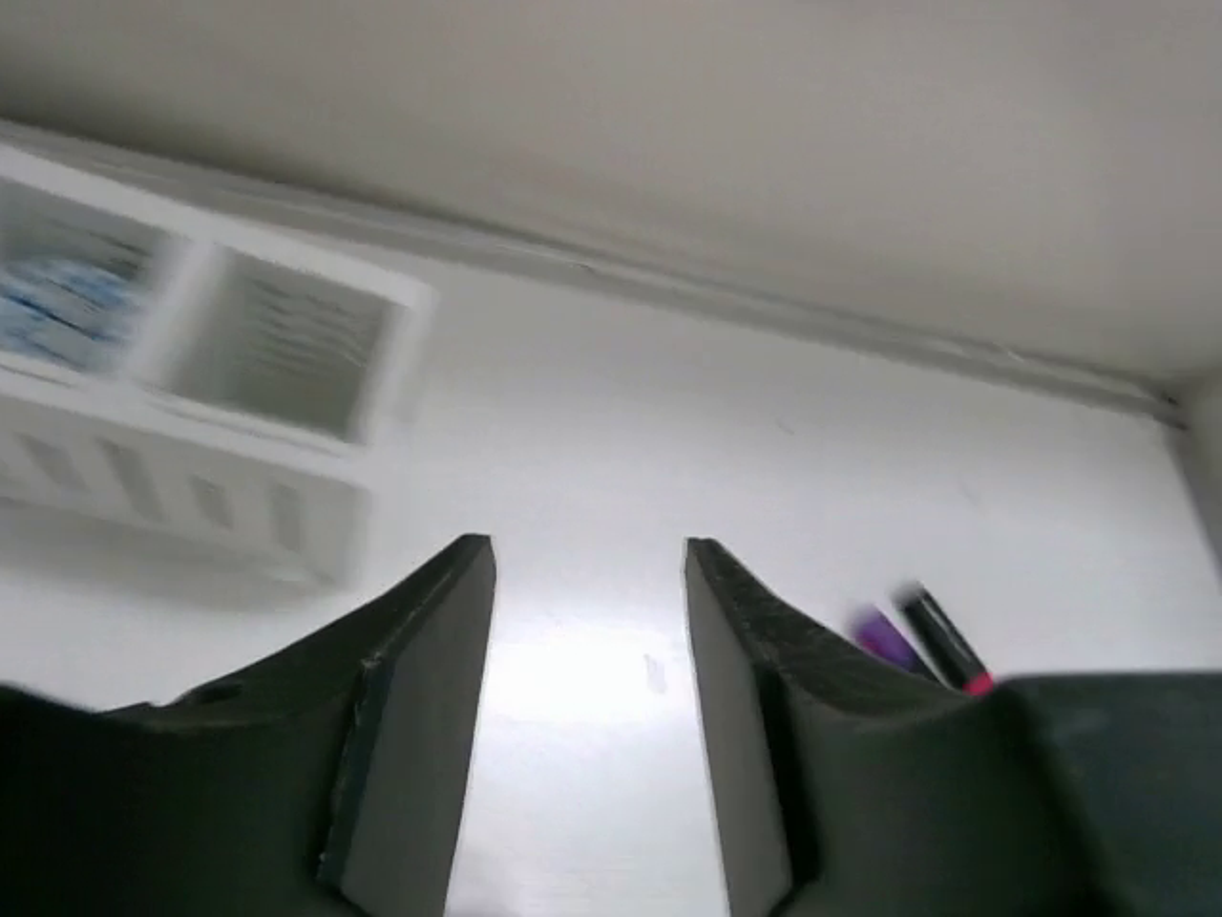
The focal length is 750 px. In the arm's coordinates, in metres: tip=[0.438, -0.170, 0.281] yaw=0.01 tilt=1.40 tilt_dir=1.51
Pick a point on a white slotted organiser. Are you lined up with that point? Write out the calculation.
White slotted organiser: pixel (256, 383)
Going straight down, the gripper lands at: (423, 744)
Gap right in the image ≈ -0.108 m
Gap up in the image ≈ 0.168 m
Image right, in the arm's axes = (cos(yaw), sin(yaw)) = (cos(0.01), sin(0.01)) = (1.000, 0.010)
Image up, in the arm's axes = (-sin(yaw), cos(yaw)) = (-0.010, 1.000)
Move = gap right × image right + gap up × image up = -0.108 × (1.000, 0.010) + 0.168 × (-0.010, 1.000) = (-0.110, 0.167) m
New position = tip + move = (0.438, -0.170) + (-0.110, 0.167) = (0.328, -0.003) m
Distance to move = √((-0.110)² + 0.167²) = 0.200 m
Lined up (within 0.02 m)? 0.200 ≥ 0.02, so no
